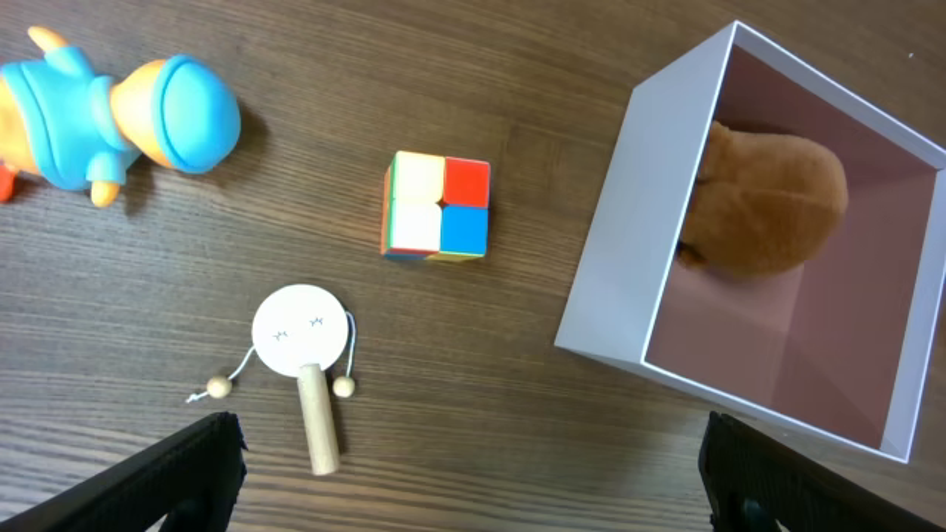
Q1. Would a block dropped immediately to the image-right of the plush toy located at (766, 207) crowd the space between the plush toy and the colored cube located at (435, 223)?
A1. No.

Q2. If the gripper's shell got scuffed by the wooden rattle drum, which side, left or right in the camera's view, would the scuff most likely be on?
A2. Left.

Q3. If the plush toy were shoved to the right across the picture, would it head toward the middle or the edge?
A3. The edge.

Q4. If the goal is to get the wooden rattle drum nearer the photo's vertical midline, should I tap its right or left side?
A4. Left.

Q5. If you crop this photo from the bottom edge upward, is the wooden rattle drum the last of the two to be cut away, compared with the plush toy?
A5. No.

